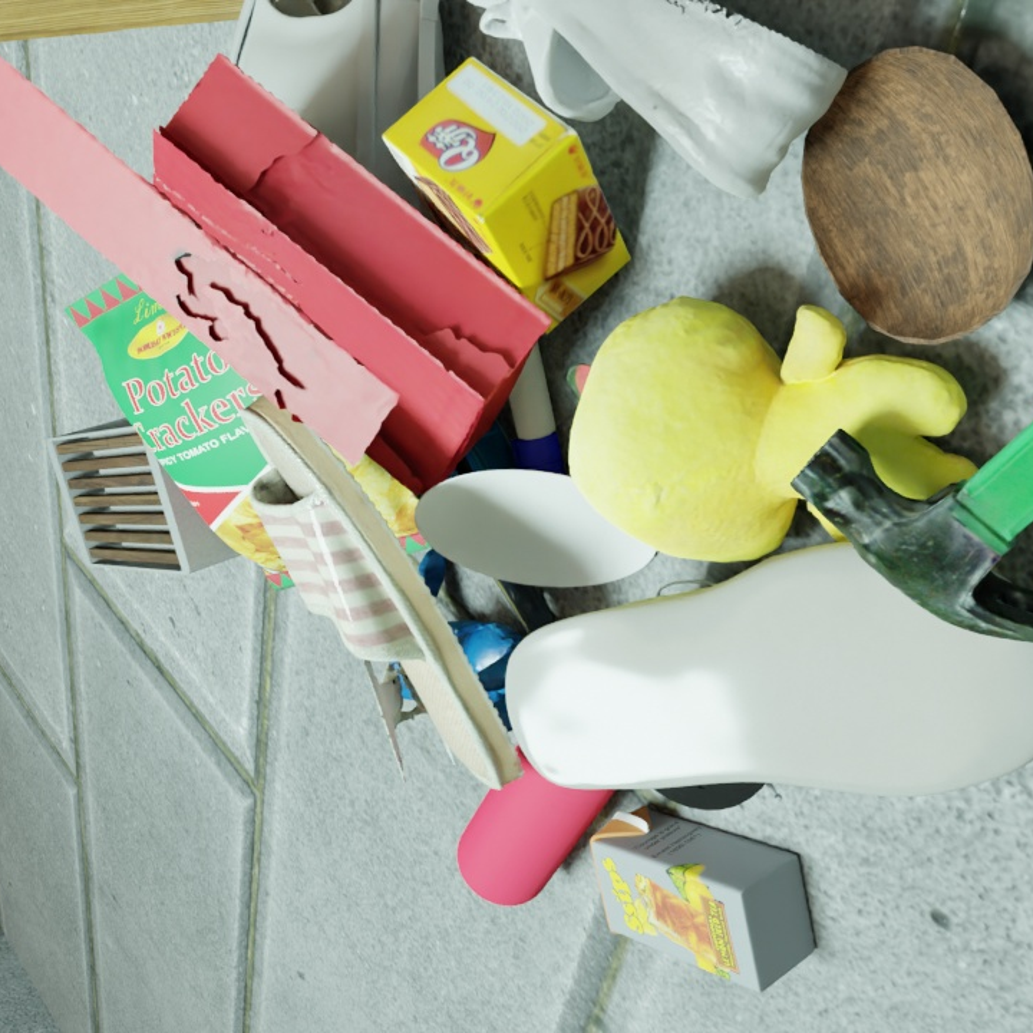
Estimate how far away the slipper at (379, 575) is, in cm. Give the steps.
Edge pixels: (242, 412), (500, 788)
Real size parallel to the image plane ≈ 25.3 cm
Size in the image = √((500 − 242)² + (788 − 412)²) = 456 px
Focal length ≈ 1320 px
Depth = focal length × real size ÷ size in the image = 1320 × 25.3 ÷ 456 = 73.2 cm
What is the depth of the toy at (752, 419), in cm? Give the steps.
Edge pixels: (568, 440), (975, 466)
Real size parallel to the image plane ≈ 18.5 cm
Size in the image = √((975 − 568)² + (466 − 440)²) = 408 px
Depth = focal length × real size ÷ size in the image = 1320 × 18.5 ÷ 408 = 59.9 cm
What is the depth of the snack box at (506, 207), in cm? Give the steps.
Edge pixels: (431, 90), (604, 283)
Real size parallel to the image plane ≈ 12.9 cm
Size in the image = √((604 − 431)² + (283 − 90)²) = 259 px
Depth = focal length × real size ÷ size in the image = 1320 × 12.9 ÷ 259 = 65.7 cm
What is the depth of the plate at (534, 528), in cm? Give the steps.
Edge pixels: (415, 519), (655, 551)
Real size parallel to the image plane ≈ 13.3 cm
Size in the image = √((655 − 415)² + (551 − 519)²) = 242 px
Depth = focal length × real size ÷ size in the image = 1320 × 13.3 ÷ 242 = 72.5 cm
